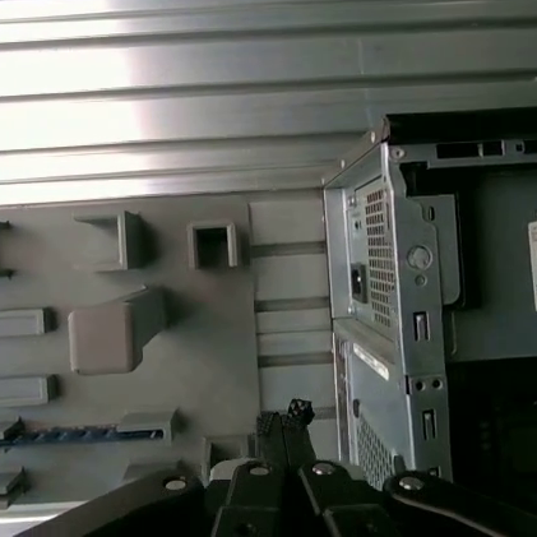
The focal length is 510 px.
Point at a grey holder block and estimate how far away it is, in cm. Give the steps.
Location: (111, 332)
Edges: (116, 300), (120, 373)
Size in pixels = sqrt((120 - 116)^2 + (373 - 300)^2) = 73 px
True size: about 3.1 cm
Depth = focal length * true size / size in pixels = 510 * 3.1 / 73 = 21.7 cm
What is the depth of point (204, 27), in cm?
37.0
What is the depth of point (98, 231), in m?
0.358
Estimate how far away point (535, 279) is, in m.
0.209
